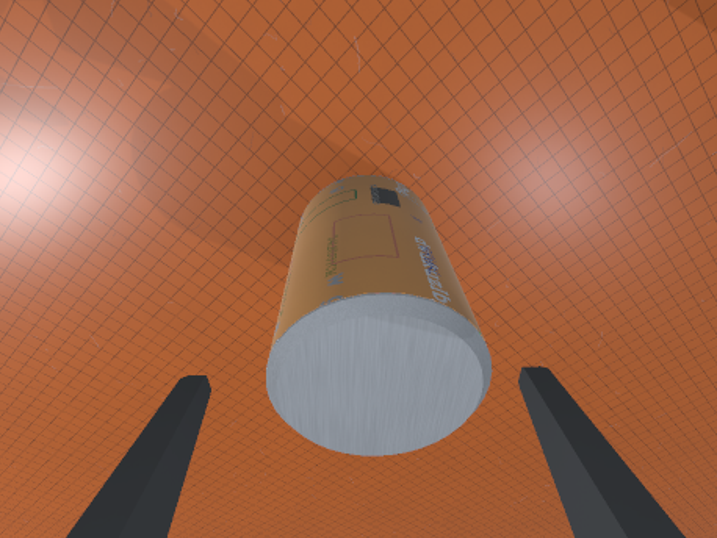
Any idea how far the spot at [713, 329] is from the can at [374, 326]?
=> 0.283 metres
camera to the can at [374, 326] distance pls
=> 0.110 metres
Calculate the distance from the spot at [702, 399] to the spot at [659, 89].
=> 0.255 metres
Does the spot at [647, 99] fall at a range of less than 0.09 metres from the camera?
=> no
